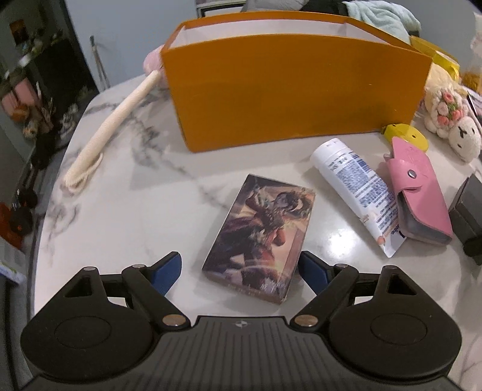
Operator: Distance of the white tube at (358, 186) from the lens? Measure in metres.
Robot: 0.167 m
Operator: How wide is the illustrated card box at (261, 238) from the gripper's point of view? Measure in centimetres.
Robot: 5.5 cm
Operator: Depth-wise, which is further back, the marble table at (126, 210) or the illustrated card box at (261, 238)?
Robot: The marble table
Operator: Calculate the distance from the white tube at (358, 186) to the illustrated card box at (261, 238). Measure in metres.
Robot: 0.093 m
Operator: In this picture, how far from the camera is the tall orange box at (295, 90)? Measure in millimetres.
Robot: 184 mm
